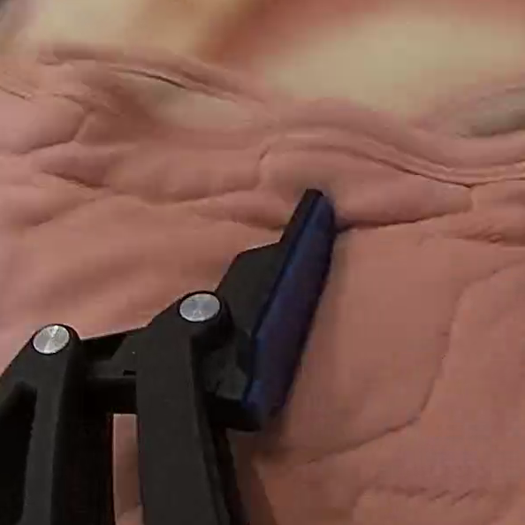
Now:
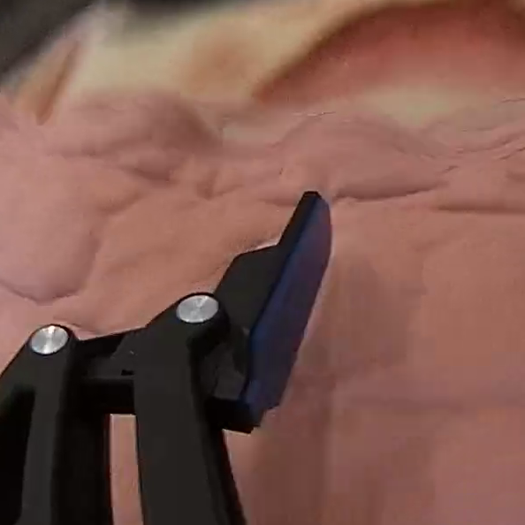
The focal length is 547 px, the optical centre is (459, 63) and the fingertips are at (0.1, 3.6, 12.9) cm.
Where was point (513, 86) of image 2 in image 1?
out of view
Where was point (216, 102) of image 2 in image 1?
[183, 56]
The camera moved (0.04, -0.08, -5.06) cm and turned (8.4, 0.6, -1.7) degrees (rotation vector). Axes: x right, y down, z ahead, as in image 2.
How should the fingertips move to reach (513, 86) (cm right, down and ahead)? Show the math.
Match in image 1: out of view, so can't triangulate
Estimated depth ~ 21.1 cm
Right of the camera = (x - centre x) * depth / focal length = (513 - 459) * 21.1 / 547 = 2.1 cm
Down from the camera = (y - centre y) * depth / focal length = (86 - 63) * 21.1 / 547 = 0.9 cm
From the fingertips = (right, down, depth) - fingertips = (2.1, 0.9, 21.1) - (0.1, 3.6, 12.9) = (2.0, -2.7, 8.2) cm
Between the fingers? no
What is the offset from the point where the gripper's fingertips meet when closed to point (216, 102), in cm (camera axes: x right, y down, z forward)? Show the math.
Match in image 1: (183, 56)
Lens distortion: too large to triangulate
Estimated depth ~ 23.0 cm
Right of the camera ~ -11.0 cm
Down from the camera ~ 1.8 cm
From the fingertips = (right, down, depth) - fingertips = (-11.0, 1.8, 23.0) - (0.1, 3.6, 12.9) = (-11.1, -1.8, 10.1) cm
Between the fingers? no
